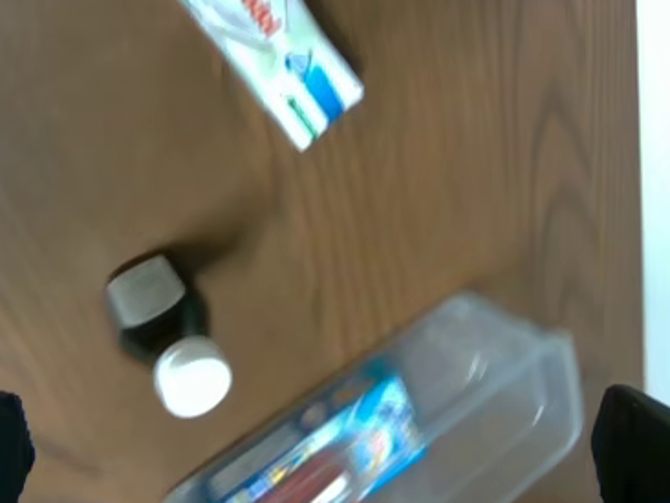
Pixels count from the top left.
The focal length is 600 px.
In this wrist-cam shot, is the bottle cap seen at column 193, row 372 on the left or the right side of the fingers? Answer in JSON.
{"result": "left"}
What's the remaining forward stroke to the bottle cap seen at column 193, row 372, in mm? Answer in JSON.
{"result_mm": 141}
